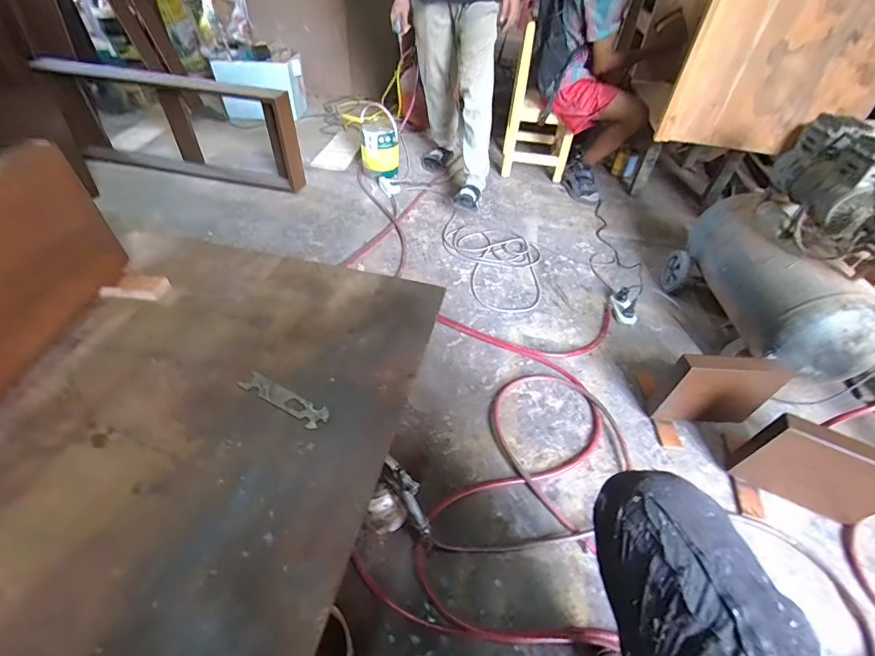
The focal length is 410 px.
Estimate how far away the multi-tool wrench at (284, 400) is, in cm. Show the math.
Opposite edges: (244, 381), (326, 422)
True span parallel to the image plane ≈ 12.1 cm
Span in the image = √((326 - 244)² + (422 - 381)²) = 92 px
Depth = focal length · true span / span in the image = 410 · 12.1 / 92 = 53.9 cm
